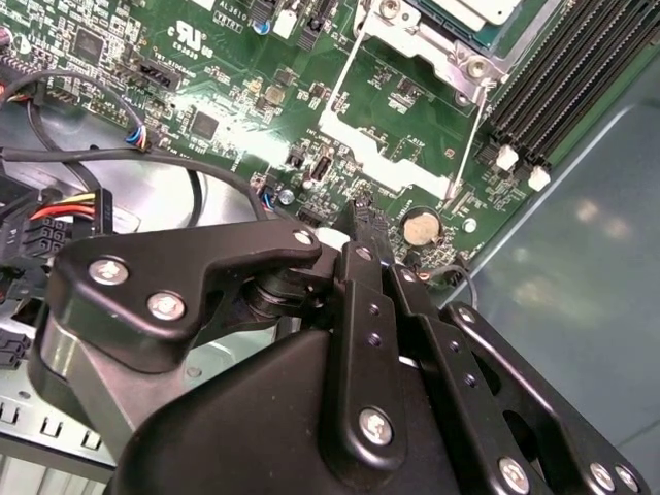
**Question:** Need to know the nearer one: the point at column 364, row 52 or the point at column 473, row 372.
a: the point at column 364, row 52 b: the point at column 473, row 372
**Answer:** b

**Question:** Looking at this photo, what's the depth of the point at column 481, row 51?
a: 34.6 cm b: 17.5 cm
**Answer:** b

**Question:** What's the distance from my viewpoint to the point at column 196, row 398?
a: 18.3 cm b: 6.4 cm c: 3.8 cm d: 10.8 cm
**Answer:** b

